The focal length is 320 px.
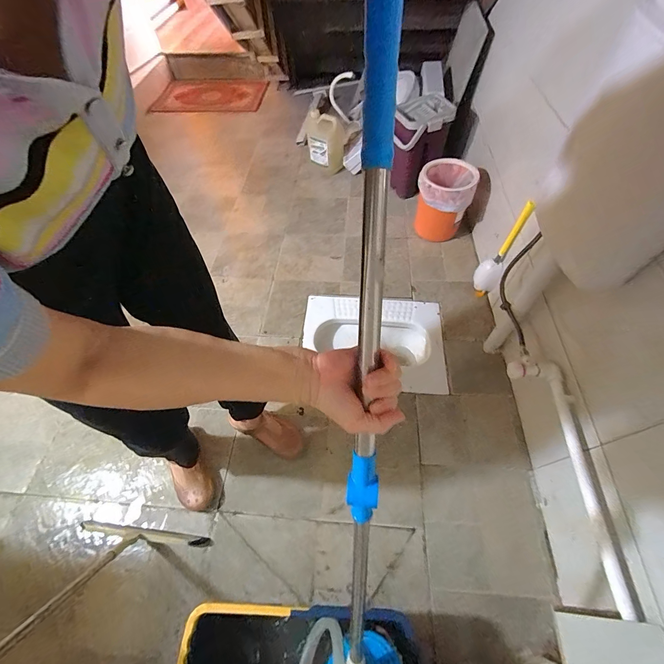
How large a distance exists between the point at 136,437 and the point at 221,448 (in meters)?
0.460

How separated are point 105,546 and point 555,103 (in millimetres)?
1706

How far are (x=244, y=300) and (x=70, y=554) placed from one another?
3.013ft

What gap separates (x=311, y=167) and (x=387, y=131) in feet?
5.328

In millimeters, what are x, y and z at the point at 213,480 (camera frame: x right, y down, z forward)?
(-350, 440, 955)

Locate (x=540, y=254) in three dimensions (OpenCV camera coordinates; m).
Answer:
(0.621, -0.233, 0.960)

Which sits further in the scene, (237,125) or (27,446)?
(237,125)

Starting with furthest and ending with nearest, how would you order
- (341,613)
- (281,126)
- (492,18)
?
1. (281,126)
2. (492,18)
3. (341,613)

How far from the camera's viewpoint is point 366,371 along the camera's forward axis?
1.195ft

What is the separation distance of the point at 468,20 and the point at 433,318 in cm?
134.8

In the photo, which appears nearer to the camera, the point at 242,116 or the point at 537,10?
the point at 537,10

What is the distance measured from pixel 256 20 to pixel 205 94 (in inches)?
32.56

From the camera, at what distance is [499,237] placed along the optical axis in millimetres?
1217

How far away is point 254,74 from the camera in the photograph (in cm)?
212.2

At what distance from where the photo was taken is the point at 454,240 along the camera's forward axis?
4.966 ft

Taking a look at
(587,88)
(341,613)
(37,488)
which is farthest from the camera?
(37,488)

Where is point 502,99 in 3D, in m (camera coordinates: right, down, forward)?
(0.645, -0.880, 1.218)

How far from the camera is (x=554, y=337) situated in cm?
89.5

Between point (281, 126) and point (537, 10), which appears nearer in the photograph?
point (537, 10)

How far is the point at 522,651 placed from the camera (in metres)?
0.765

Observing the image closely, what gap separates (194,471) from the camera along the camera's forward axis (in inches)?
36.24

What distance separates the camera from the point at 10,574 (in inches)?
33.22

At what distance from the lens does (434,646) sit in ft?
2.457
